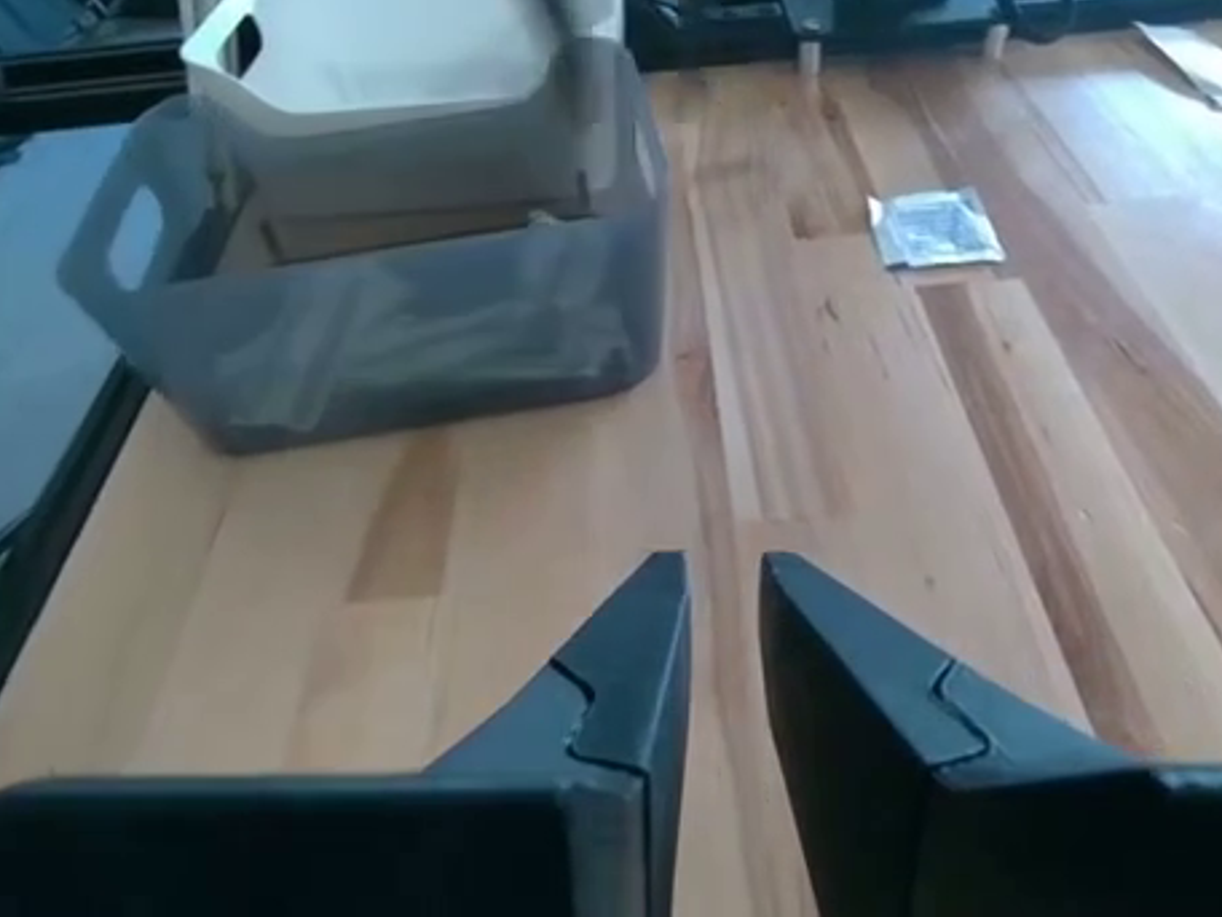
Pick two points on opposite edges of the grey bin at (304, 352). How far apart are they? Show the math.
Physical size ≈ 19.0 cm
Edge pixels: (70, 294), (665, 214)
Apparent size = √((665 - 70)² + (294 - 214)²) = 600 px
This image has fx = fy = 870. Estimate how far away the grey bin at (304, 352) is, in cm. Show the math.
Depth = focal length · physical size / apparent size = 870 · 19.0 / 600 = 27.6 cm
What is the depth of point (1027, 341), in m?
0.329
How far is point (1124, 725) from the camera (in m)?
0.227
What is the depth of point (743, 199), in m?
0.408
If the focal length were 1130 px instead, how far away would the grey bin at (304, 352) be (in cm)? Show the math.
Depth = focal length · physical size / apparent size = 1130 · 19.0 / 600 = 35.8 cm
